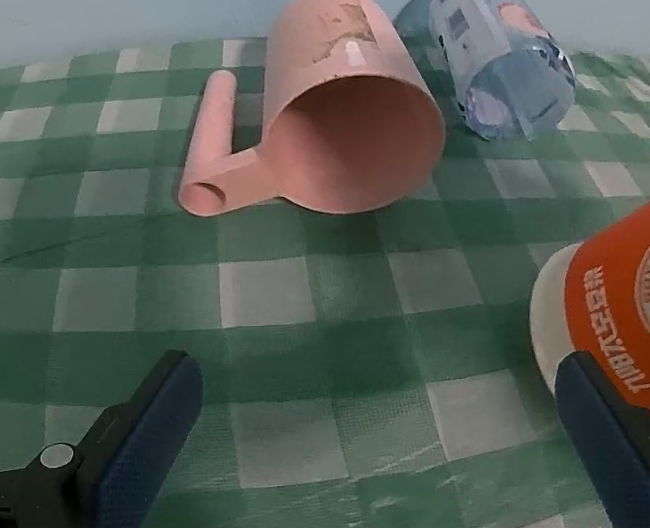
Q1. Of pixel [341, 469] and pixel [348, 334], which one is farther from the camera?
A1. pixel [348, 334]

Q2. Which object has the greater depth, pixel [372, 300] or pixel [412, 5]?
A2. pixel [412, 5]

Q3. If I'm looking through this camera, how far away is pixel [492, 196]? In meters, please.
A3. 0.237 m

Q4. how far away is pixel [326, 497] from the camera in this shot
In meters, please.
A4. 0.148 m

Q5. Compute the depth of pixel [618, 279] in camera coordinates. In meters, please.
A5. 0.128 m

